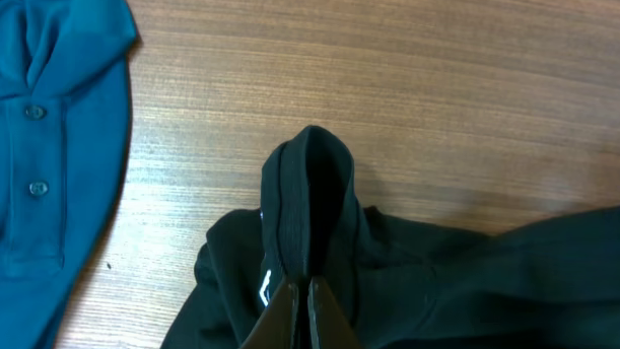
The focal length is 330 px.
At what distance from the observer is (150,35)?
296mm

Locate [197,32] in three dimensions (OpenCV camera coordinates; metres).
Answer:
(-0.103, -0.130, 0.299)

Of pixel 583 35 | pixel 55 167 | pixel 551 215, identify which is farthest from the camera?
pixel 583 35

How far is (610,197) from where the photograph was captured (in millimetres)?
307

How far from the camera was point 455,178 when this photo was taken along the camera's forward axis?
29.7 cm

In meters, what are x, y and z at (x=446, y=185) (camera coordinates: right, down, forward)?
(0.123, 0.010, 0.296)

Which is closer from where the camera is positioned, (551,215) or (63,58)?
(63,58)

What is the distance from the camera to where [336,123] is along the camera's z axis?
0.30 metres

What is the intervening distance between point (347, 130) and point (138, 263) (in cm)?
20.9

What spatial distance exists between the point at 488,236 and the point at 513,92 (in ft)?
0.46

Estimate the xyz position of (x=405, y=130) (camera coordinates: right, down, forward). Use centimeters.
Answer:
(8.7, -4.0, 30.0)

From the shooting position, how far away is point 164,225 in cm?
27.2

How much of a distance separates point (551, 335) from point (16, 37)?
51.9 cm

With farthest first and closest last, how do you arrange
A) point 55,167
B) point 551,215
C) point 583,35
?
point 583,35 → point 551,215 → point 55,167

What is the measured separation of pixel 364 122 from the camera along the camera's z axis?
0.980ft

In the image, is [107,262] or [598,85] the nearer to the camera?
[107,262]

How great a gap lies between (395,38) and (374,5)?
3.8 cm

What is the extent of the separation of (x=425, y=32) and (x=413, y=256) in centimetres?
21.0

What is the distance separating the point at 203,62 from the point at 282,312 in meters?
0.28

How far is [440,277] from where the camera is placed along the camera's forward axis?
0.871 ft

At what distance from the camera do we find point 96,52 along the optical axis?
0.901ft

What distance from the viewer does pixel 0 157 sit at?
0.25 m
